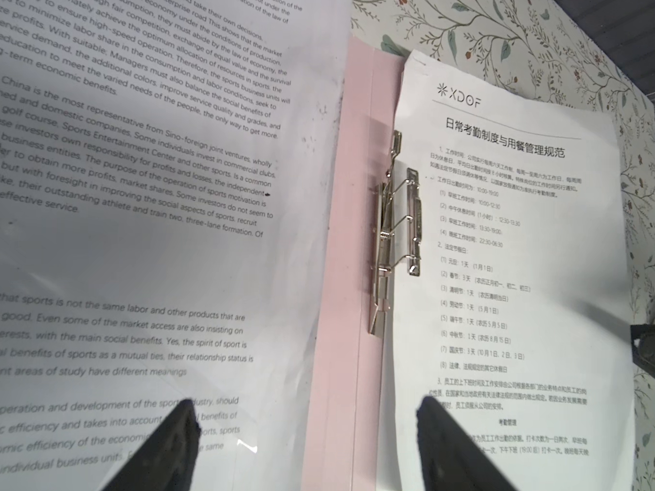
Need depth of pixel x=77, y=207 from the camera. 13.7 cm
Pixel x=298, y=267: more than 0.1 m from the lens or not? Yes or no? yes
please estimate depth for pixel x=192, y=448 9.0 cm
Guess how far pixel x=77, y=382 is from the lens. 13.3 cm
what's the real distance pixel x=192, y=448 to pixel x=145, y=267 8.8 cm
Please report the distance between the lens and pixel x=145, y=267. 15.0 cm
